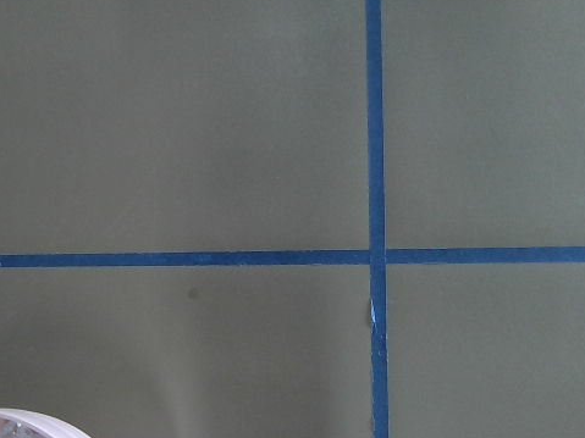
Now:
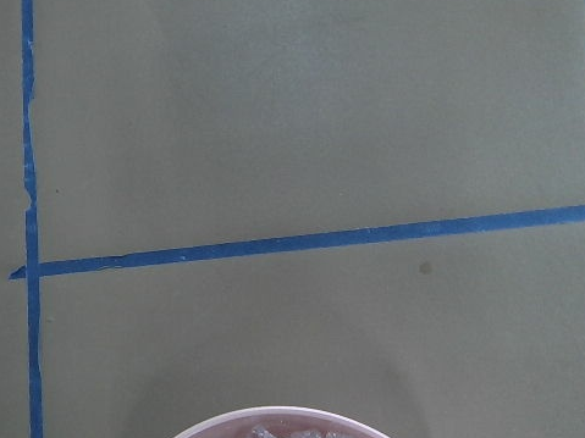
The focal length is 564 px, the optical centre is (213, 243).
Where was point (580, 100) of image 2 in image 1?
[346, 152]
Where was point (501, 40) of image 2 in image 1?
[286, 88]
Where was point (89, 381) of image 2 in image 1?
out of view
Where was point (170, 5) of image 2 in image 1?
[12, 32]
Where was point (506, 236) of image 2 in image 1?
[263, 271]
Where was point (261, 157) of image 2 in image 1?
[72, 180]
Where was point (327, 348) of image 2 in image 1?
[105, 355]
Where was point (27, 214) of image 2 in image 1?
out of view
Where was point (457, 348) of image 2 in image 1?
[209, 367]
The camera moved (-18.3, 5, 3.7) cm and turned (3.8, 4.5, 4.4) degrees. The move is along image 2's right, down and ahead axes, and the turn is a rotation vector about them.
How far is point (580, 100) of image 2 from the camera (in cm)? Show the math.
Same point in image 1: (346, 152)
Lens distortion: small
Without the rotation = (346, 152) rotated by (-3.8, -4.5, -4.4) degrees = (293, 183)
Disparity in x = 293 - 580 = -287 px
Pixels from centre = 293 - 213 = 80 px
Depth = (focal length * move right - pixels from centre * move ahead) / disparity = (564 * (-18.3) - 80 * 3.7) / (-287) = (-10321.2 - 296) / (-287) = -10617.2 / (-287) = 37.0 cm
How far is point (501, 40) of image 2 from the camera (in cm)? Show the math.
Same point in image 1: (286, 88)
Lens distortion: small
Without the rotation = (286, 88) rotated by (-3.8, -4.5, -4.4) degrees = (230, 125)
Disparity in x = 230 - 501 = -271 px
Pixels from centre = 230 - 213 = 17 px
Depth = (focal length * move right - pixels from centre * move ahead) / disparity = (564 * (-18.3) - 17 * 3.7) / (-271) = (-10321.2 - 62.9) / (-271) = -10384.1 / (-271) = 38.3 cm
